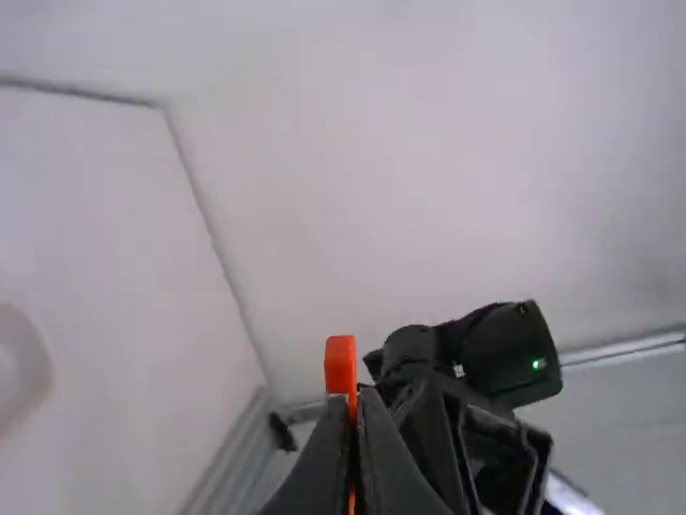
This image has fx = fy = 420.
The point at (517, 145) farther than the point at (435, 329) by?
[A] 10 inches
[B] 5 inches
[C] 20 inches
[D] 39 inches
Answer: C
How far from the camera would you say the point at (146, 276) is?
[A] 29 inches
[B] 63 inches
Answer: A
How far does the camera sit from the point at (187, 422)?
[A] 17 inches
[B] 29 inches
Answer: B
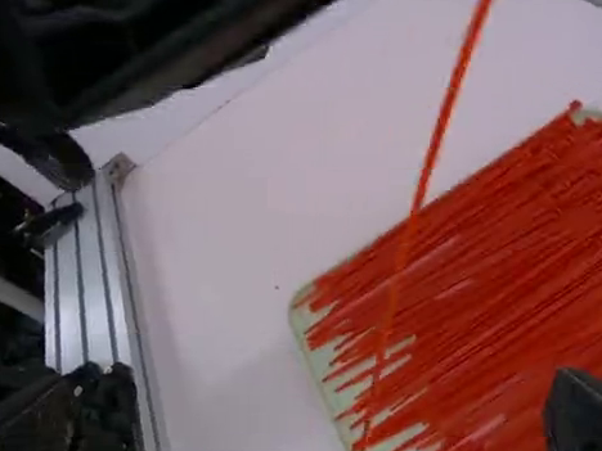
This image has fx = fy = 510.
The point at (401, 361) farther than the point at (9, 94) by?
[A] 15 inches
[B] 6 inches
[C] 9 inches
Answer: A
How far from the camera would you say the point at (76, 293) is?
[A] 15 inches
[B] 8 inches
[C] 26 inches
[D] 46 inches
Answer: C
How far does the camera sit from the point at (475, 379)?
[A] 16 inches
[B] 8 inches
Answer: A
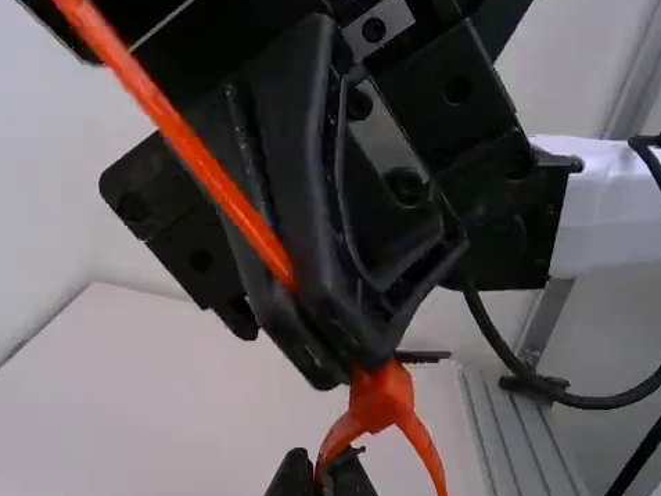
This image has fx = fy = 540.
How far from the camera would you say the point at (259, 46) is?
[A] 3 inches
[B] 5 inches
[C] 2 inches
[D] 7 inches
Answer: B
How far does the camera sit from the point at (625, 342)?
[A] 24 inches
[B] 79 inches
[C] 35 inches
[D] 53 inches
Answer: C
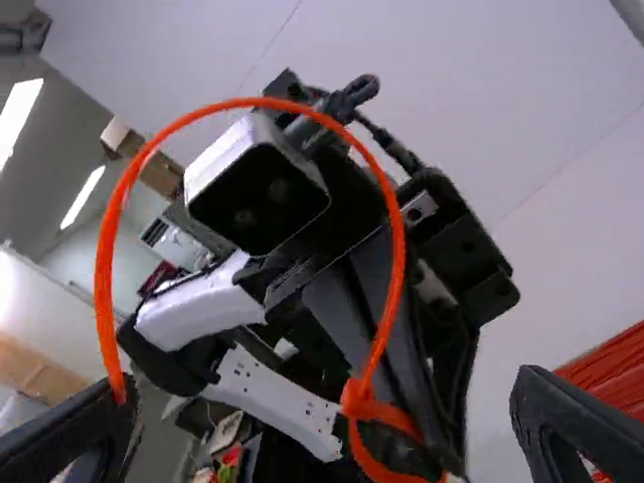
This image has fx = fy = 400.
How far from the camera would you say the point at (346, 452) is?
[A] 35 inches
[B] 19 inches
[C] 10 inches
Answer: B
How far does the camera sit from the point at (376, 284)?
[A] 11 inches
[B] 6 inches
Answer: B
